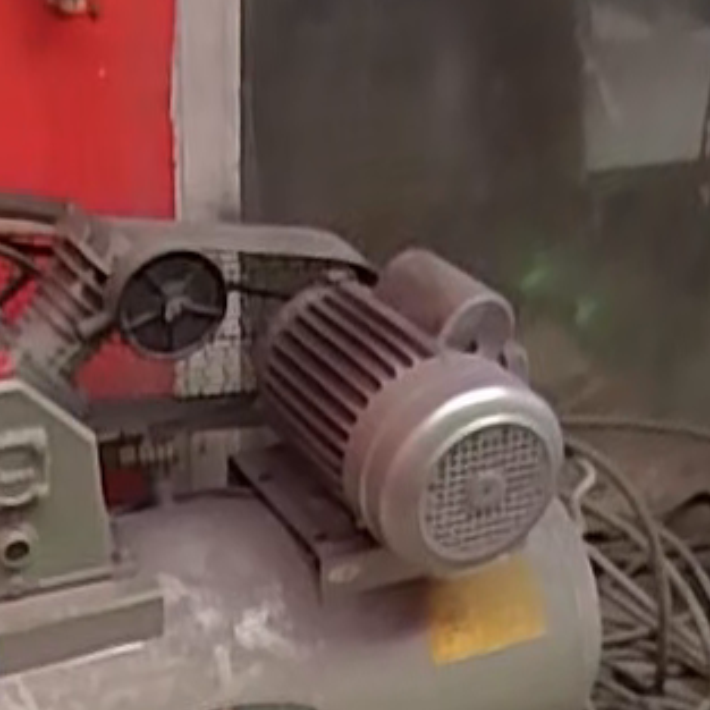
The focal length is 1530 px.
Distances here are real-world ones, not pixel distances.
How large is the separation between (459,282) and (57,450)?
407 mm

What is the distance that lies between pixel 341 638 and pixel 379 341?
0.937ft

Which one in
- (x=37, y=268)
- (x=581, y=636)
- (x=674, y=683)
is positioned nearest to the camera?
(x=37, y=268)

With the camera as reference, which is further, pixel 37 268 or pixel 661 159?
pixel 661 159

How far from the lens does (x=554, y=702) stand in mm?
1593

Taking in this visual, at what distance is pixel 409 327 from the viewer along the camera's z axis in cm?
142.3

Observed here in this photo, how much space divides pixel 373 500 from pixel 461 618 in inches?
6.41

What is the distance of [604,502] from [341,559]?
729 mm

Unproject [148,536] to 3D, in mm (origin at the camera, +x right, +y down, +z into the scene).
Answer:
(-195, 171, 1428)

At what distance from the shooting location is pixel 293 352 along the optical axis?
150.0 cm

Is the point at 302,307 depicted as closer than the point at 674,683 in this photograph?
Yes

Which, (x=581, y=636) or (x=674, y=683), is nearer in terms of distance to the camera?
(x=581, y=636)

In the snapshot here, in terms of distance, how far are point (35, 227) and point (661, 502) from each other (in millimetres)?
1255

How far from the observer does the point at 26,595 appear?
131.1 cm

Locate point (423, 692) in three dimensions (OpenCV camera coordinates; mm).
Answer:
(67, 330, 1478)

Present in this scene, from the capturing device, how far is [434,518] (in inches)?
52.76

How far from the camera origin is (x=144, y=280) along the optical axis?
1218mm

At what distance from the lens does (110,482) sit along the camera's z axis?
1.544 meters

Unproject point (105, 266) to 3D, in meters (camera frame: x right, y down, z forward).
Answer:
(-0.205, -0.073, 1.253)

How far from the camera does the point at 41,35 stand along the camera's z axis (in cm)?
163.0

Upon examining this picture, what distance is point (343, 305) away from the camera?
1.496 metres

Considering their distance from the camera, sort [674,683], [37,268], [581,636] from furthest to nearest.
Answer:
[674,683] → [581,636] → [37,268]

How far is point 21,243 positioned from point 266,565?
382 mm
